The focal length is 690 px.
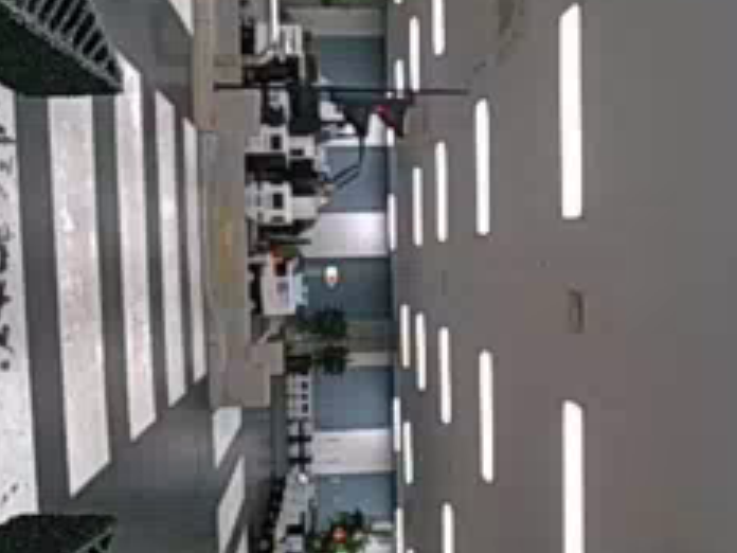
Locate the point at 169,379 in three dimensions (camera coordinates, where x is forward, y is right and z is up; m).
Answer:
(5.130, -1.472, -0.772)

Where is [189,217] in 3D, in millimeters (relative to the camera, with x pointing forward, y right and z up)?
(6099, -1566, 511)

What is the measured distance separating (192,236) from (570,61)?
3.513 m

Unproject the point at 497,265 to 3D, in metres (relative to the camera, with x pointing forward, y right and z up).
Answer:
(6.393, 1.199, 0.099)

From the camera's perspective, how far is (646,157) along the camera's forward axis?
10.823 feet

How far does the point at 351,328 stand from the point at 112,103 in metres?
12.553

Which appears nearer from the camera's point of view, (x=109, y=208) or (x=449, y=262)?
(x=109, y=208)

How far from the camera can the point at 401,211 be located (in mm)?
14050

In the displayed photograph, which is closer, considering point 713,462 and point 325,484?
point 713,462

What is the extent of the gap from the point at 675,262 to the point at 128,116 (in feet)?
10.561

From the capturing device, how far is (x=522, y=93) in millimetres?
5465

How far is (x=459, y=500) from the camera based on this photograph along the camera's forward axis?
8.601 m

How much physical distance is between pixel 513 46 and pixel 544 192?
4.907ft

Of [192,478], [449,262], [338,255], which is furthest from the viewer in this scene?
[338,255]

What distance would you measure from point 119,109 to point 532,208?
2982 millimetres

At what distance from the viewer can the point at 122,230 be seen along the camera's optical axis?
4.072 m

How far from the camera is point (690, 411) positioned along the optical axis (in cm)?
291.7

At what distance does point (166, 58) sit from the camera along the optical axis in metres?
5.398

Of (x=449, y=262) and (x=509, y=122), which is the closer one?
(x=509, y=122)

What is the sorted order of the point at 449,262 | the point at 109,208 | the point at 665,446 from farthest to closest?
the point at 449,262 > the point at 109,208 > the point at 665,446

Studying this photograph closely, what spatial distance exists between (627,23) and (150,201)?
316.7cm

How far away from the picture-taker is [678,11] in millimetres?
2988

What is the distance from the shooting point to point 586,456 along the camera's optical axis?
163.15 inches
